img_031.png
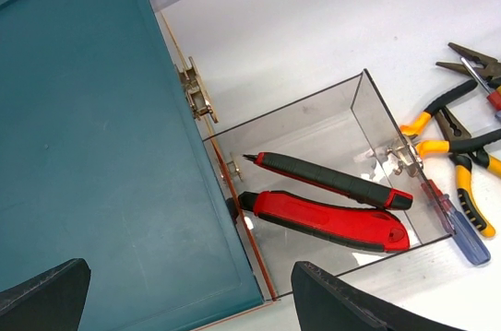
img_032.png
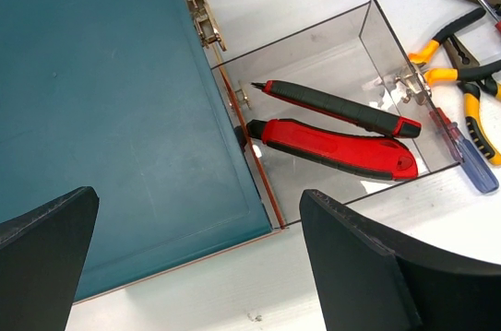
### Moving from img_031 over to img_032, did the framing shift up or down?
down

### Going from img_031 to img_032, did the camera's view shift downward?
yes

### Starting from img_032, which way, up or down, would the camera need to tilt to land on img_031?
up

